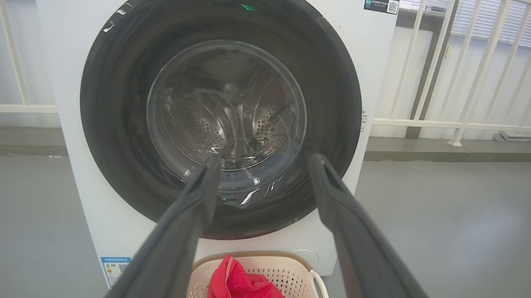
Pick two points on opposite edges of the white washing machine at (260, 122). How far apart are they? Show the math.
Real span ≈ 58.8 cm
Edges: (61, 122), (370, 122)
Apparent span = 370 − 61 = 309 px
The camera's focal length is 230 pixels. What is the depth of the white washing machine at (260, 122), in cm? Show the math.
Distance = focal length × real span / apparent span = 230 × 58.8 / 309 = 43.8 cm
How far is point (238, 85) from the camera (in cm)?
45.3
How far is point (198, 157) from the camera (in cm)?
49.0
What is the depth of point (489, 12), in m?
1.298
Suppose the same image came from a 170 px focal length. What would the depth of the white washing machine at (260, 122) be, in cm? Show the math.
Distance = focal length × real span / apparent span = 170 × 58.8 / 309 = 32.3 cm
